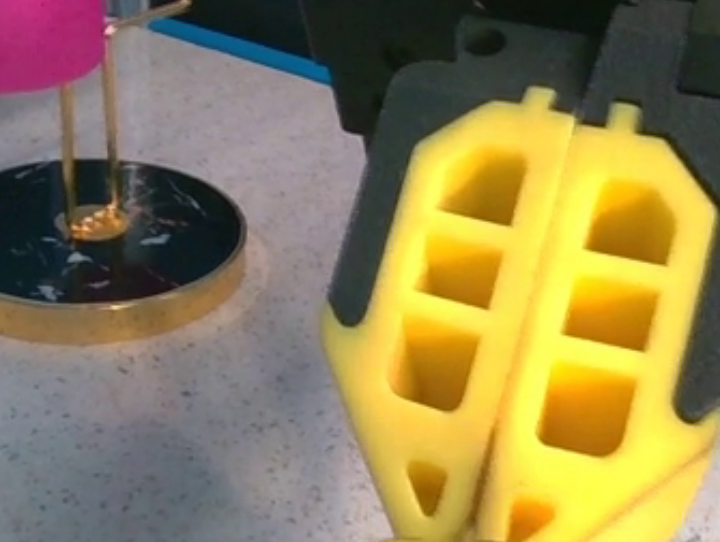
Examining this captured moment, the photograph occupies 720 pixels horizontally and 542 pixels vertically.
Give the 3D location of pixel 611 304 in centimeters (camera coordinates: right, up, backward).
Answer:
(3.1, -0.4, -10.0)

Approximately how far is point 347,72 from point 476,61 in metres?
0.034

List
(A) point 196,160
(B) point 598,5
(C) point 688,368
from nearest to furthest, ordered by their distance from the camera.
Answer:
(C) point 688,368
(B) point 598,5
(A) point 196,160

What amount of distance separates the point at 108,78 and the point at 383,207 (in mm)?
354

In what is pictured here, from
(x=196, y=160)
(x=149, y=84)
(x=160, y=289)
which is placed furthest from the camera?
(x=149, y=84)

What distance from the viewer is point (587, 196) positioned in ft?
0.332

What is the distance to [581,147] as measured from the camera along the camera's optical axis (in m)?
0.103

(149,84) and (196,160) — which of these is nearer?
(196,160)

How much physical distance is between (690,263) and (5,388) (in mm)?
327

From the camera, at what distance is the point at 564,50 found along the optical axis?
114 mm

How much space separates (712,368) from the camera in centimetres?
9.1

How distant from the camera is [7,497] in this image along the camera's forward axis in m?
0.311

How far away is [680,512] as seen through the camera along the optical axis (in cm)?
9.7

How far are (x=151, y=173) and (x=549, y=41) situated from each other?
1.347 ft

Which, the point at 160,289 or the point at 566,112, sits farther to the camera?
the point at 160,289

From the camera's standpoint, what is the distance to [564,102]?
0.108 metres

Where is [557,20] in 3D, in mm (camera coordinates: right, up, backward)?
(28, 36, -118)

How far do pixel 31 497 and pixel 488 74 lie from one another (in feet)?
0.868

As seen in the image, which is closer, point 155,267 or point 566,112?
point 566,112

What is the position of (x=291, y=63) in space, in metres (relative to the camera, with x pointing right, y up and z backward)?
(-0.062, 0.193, -0.789)

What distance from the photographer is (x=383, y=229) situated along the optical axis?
0.352 ft

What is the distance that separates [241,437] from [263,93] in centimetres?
40.1

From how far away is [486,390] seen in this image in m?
0.098
